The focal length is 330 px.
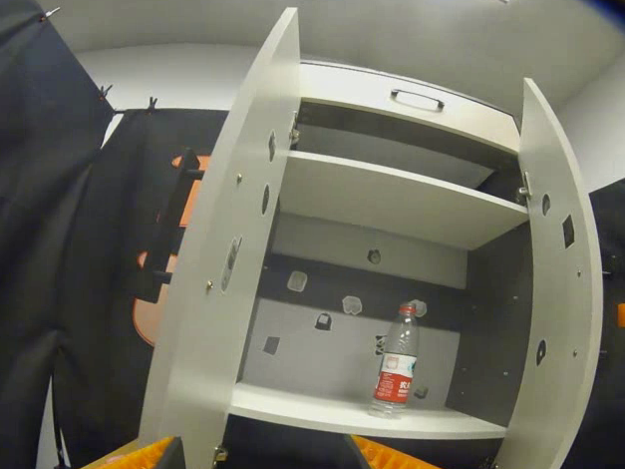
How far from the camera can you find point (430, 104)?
0.59m

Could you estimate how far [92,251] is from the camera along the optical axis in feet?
2.73

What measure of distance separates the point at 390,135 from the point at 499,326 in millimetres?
483

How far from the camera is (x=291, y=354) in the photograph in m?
0.64

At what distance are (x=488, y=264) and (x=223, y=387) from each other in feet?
2.00

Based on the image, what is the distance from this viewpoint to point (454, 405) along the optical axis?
57.5 cm

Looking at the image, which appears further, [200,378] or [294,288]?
[294,288]

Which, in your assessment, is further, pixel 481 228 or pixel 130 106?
pixel 130 106

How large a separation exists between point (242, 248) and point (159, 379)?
17.0 cm

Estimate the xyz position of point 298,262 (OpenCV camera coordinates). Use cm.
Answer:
(-3.1, 7.2, 71.1)

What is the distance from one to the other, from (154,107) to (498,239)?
4.350ft

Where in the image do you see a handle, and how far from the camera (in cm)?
(417, 101), 58.9 cm

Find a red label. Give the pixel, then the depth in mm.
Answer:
[396, 360], 478 mm

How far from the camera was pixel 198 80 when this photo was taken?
132.6 centimetres

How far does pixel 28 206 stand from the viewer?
23.35 inches

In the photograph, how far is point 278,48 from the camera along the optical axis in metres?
0.30

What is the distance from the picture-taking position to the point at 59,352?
2.147 feet

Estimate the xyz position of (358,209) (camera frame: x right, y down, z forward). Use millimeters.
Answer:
(97, -62, 668)

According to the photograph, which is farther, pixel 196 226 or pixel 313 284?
pixel 313 284
